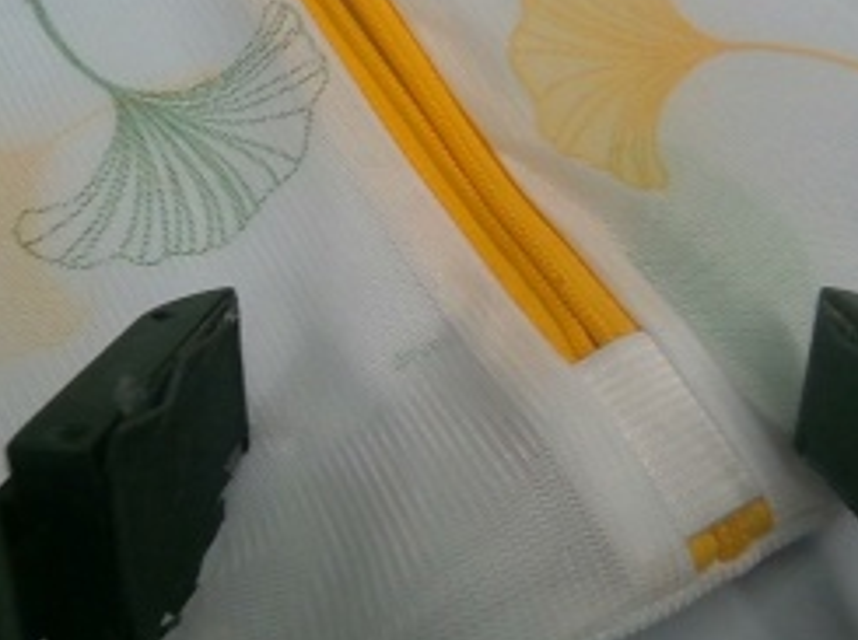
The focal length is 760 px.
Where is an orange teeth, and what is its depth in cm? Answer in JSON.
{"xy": [436, 120], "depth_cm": 12.1}
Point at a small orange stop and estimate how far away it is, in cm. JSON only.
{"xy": [730, 536], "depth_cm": 9.4}
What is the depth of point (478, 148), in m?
0.12
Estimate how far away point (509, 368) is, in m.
0.10
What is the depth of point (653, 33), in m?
0.13
